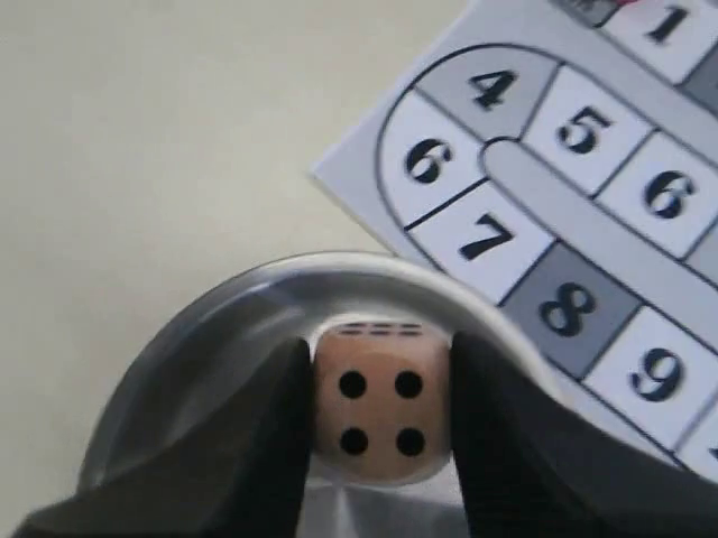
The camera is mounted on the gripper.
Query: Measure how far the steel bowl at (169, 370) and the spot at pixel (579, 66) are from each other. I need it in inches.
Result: 9.0
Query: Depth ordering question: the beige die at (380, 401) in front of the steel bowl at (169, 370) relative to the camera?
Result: yes
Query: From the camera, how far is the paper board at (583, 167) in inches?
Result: 10.1
